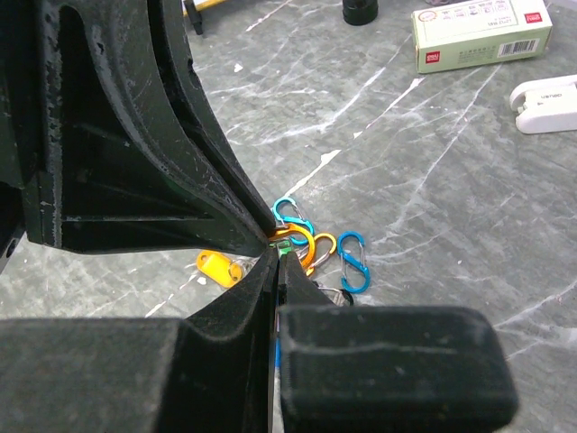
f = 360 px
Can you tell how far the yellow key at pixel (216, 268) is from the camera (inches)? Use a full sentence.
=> Relative to the camera, the yellow key at pixel (216, 268) sits at a depth of 12.3 inches.
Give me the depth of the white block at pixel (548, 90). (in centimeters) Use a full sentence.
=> The distance from the camera to the white block at pixel (548, 90) is 28.8 centimeters.
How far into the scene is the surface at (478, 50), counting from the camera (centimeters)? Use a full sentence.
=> Measured from the camera, the surface at (478, 50) is 33.1 centimeters away.
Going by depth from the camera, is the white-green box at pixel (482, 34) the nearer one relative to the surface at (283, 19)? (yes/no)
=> yes
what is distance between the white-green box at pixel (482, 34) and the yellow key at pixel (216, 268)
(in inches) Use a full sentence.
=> From the white-green box at pixel (482, 34) to the yellow key at pixel (216, 268) it is 12.6 inches.
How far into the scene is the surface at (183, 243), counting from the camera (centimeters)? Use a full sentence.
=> The surface at (183, 243) lies at roughly 14.7 centimeters from the camera.
